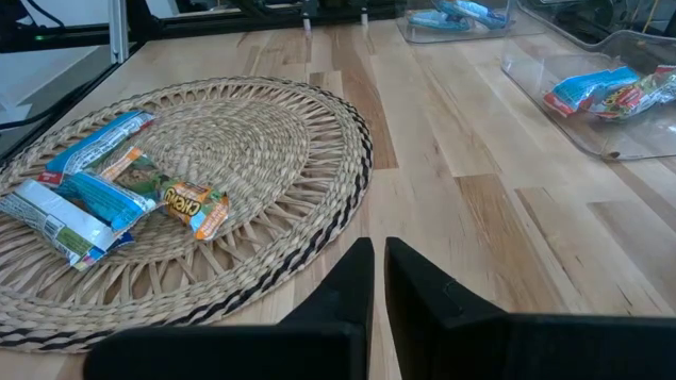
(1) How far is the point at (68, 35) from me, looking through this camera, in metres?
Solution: Roughly 0.668 metres.
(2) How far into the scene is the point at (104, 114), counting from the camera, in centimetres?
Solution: Roughly 43.7 centimetres.
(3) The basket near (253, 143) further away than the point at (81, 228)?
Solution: Yes.
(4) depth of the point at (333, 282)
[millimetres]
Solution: Roughly 73 millimetres.
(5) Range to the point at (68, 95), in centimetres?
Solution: Roughly 49.1 centimetres.
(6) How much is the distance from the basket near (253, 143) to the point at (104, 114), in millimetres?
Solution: Roughly 229 millimetres.
